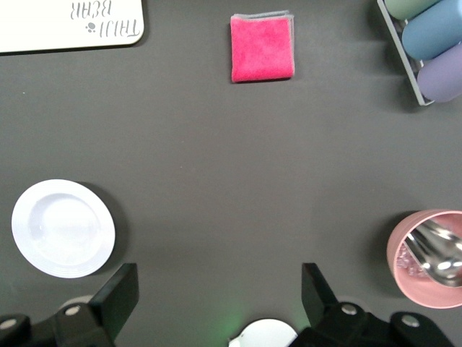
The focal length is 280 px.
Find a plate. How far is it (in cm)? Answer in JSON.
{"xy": [63, 229], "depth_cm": 61.5}
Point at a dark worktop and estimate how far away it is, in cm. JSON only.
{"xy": [216, 160], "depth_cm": 58.6}
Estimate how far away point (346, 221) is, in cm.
60.2
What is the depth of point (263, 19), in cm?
52.0
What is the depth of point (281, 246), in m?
0.62
